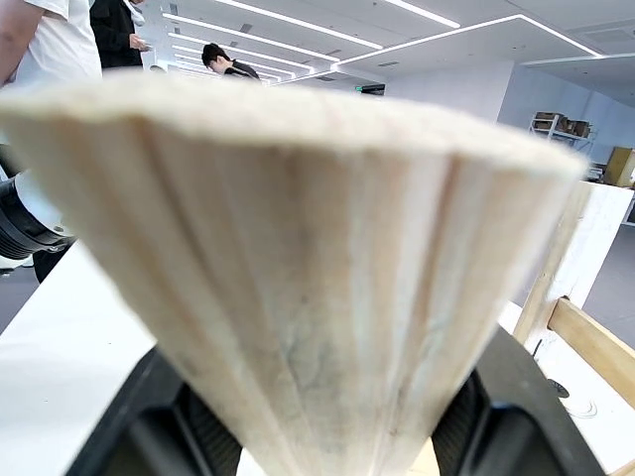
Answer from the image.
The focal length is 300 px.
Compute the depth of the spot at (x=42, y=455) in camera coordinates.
It's about 0.235 meters away.
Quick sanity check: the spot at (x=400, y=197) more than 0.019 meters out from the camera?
yes
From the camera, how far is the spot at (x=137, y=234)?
0.048 meters or so.
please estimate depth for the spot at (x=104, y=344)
0.351 meters or so.
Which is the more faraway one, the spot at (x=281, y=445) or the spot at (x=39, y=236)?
The spot at (x=39, y=236), by depth.
